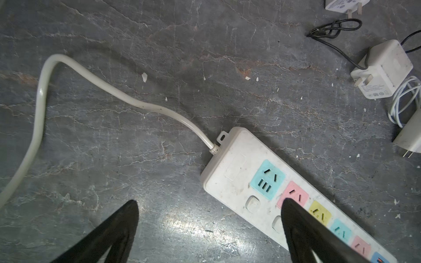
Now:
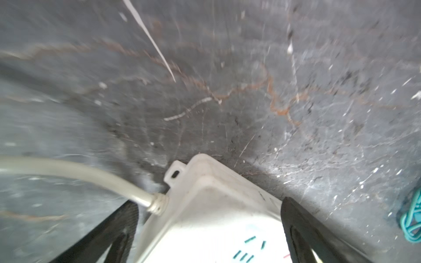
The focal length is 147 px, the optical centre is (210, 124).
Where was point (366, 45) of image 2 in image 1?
[365, 196]
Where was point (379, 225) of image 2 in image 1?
out of view
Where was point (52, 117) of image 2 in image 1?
[246, 234]
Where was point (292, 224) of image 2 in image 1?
on the gripper
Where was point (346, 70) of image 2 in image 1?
[359, 207]
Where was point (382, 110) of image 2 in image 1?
[382, 225]
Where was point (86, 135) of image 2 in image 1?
[256, 242]
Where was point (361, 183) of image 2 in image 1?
out of view
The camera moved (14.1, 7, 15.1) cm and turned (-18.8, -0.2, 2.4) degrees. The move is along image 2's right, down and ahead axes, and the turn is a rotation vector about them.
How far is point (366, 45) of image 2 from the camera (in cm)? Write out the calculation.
In image 1: (365, 196)
Lens distortion: small, but non-square pixels can throw off triangulation
Estimated depth: about 10.6 cm
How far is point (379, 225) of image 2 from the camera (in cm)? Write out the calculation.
In image 1: out of view, so can't triangulate
Estimated depth: about 18.3 cm
